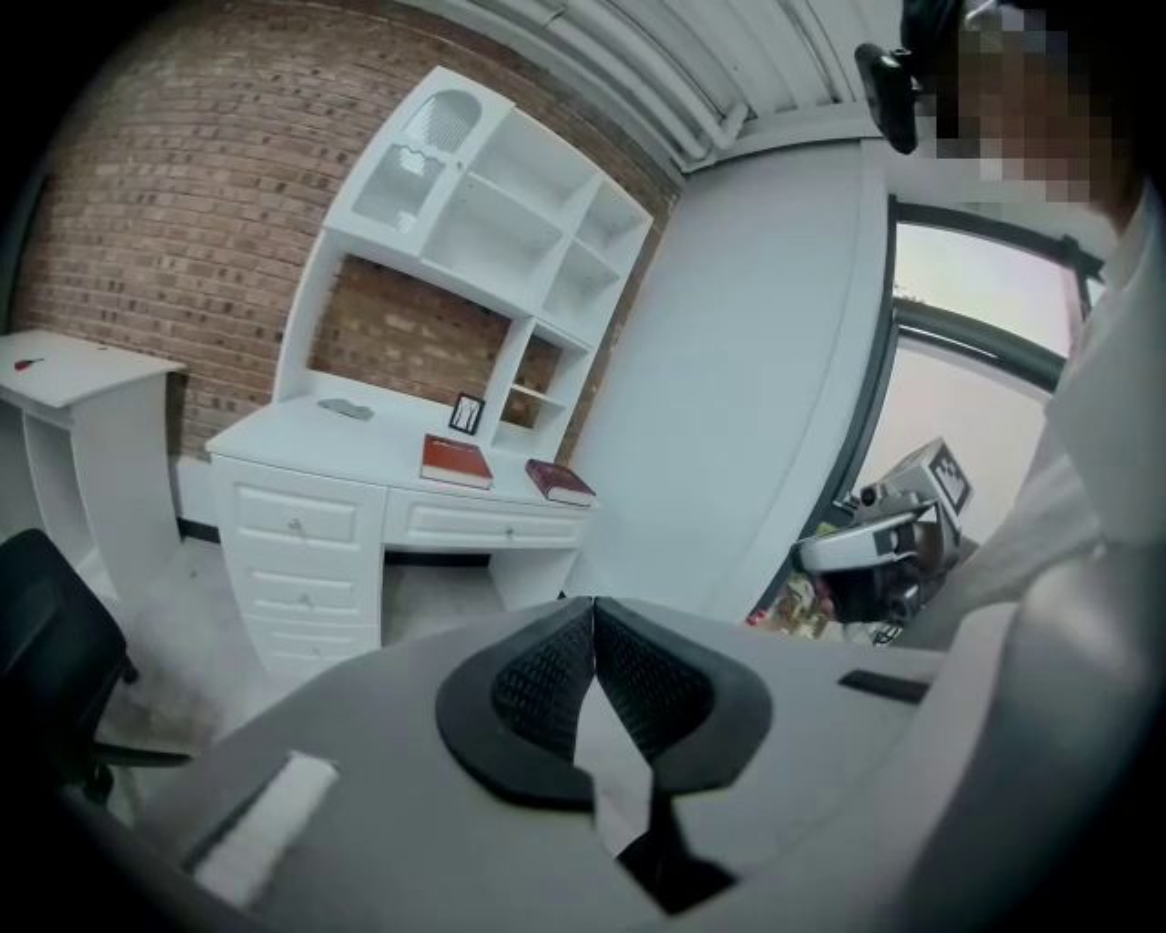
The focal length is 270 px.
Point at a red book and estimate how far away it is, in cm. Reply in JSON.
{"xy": [447, 461], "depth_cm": 62.9}
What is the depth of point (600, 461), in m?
1.397
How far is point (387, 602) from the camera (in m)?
0.941
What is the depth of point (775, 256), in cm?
83.0
